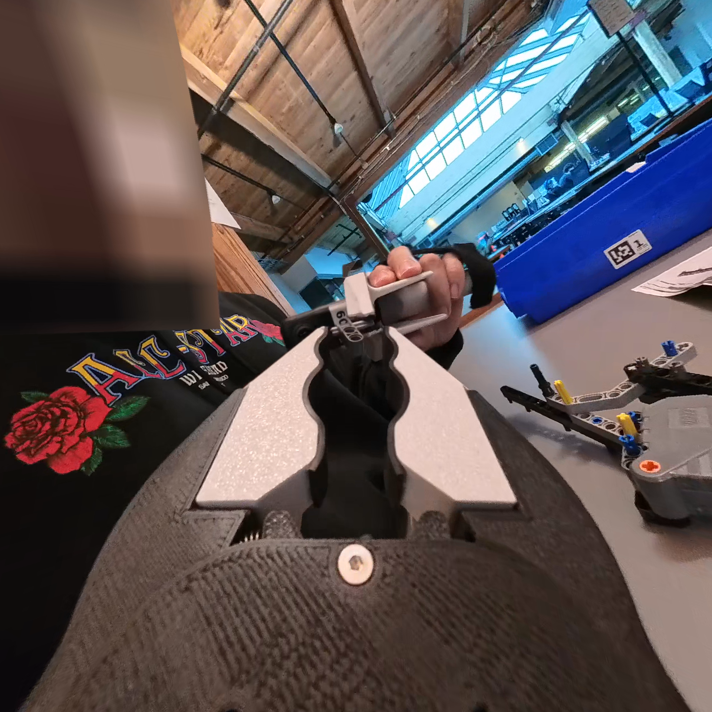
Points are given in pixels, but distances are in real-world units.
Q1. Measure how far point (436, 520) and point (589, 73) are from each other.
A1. About 7518 mm.

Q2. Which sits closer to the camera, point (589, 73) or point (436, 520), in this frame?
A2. Point (436, 520).

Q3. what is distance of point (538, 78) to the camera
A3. About 4949 mm.

